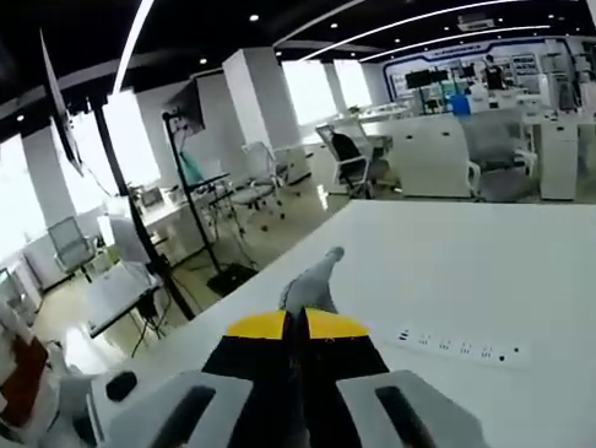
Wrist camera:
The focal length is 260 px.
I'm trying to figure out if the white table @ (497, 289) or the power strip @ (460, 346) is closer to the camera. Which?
The power strip is the nearer one.
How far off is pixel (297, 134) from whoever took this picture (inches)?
177.8 in.
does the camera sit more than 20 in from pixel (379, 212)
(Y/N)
Y.
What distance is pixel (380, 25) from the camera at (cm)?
It's 388.7 cm away.
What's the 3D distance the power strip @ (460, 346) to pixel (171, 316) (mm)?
They're about 2130 mm apart.
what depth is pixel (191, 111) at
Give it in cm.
Roughly 154.1 cm.
